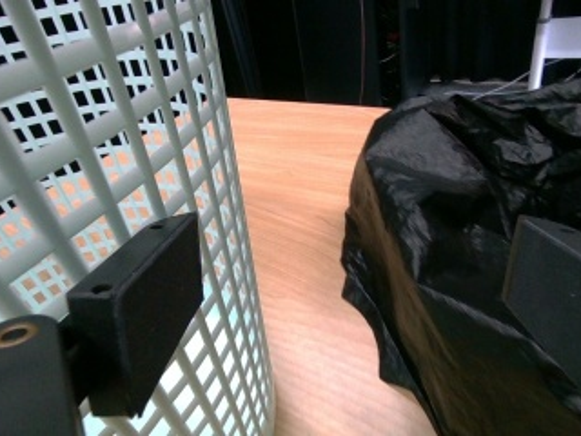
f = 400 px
Question: I'd like the distance from the camera to the spot at 551,106.
Answer: Its depth is about 28.3cm.

Question: Measure the spot at 449,82 to the spot at 560,237, straight line.
Answer: About 225.6cm.

Question: What's the depth of the spot at 560,237 in this frame?
Answer: 7.9cm.

Question: How far would I have to move to get from the spot at 551,106 to the spot at 311,415 in a straight line?
Answer: Just about 27.5cm.

Question: Checking: how far is the spot at 449,82 from my camera right now?
Answer: That's 206.0cm.

Question: Depth of the spot at 318,386 from the viewer?
Answer: Roughly 23.1cm from the viewpoint.

